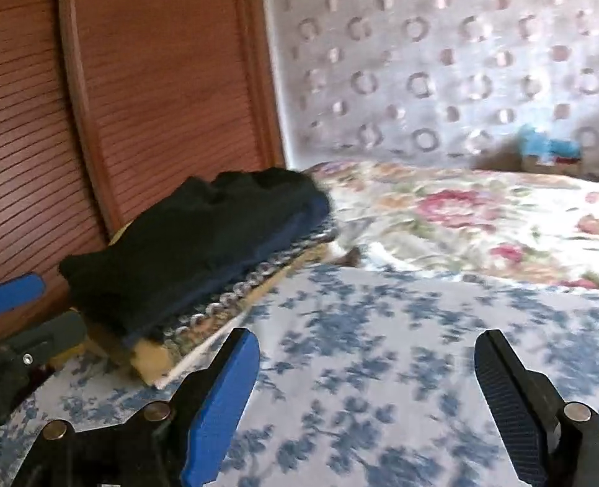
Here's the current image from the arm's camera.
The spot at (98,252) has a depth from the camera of 41 centimetres.
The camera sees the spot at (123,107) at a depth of 86 centimetres.
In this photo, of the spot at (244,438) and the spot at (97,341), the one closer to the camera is the spot at (244,438).
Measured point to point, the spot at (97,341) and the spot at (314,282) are 26 centimetres apart.
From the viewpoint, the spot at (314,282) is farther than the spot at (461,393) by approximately 18 centimetres.
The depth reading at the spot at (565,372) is 25 centimetres.
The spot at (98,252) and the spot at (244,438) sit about 27 centimetres from each other.
